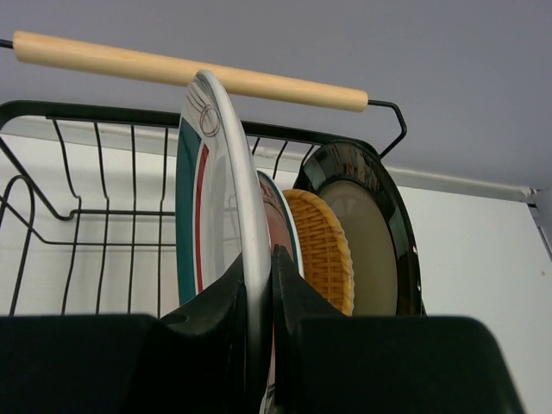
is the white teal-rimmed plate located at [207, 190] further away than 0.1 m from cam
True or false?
true
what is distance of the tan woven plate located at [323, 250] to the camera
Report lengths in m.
0.258 m or so.
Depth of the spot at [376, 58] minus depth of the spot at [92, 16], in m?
Looks like 0.058 m.
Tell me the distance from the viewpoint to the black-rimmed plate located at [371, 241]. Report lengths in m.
The camera is 0.238 m from the black-rimmed plate located at [371, 241].
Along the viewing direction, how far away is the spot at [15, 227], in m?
About 0.334 m.
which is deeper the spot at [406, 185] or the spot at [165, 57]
That's the spot at [406, 185].
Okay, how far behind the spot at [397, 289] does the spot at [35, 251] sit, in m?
That's about 0.120 m.
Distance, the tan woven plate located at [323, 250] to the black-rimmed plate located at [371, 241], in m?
I'd say 0.038 m.
